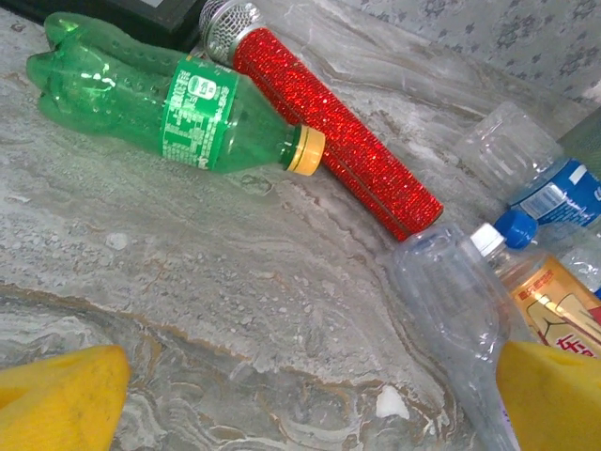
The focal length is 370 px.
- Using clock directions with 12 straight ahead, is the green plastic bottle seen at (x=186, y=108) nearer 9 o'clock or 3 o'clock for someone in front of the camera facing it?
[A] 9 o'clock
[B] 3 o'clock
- B
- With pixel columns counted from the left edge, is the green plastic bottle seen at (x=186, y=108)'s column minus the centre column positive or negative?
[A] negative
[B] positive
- A
